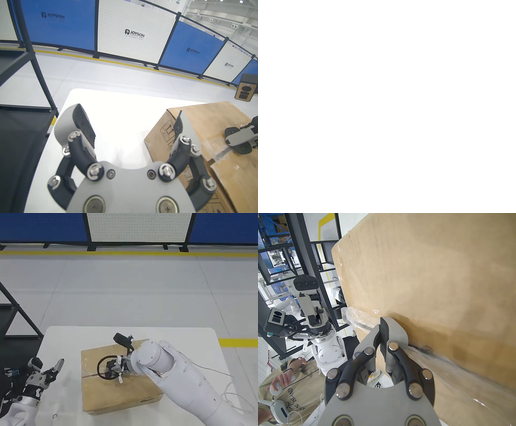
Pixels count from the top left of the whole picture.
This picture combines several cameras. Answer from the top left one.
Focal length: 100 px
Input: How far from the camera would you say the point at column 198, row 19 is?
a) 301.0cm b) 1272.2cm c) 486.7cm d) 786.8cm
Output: a
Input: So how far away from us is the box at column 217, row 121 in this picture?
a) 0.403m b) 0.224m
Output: b
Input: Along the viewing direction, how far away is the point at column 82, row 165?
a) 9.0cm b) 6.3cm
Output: b
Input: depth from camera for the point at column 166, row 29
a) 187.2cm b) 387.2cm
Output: a
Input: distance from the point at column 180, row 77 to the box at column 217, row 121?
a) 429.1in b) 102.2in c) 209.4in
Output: b
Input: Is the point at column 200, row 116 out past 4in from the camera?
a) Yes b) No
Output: a
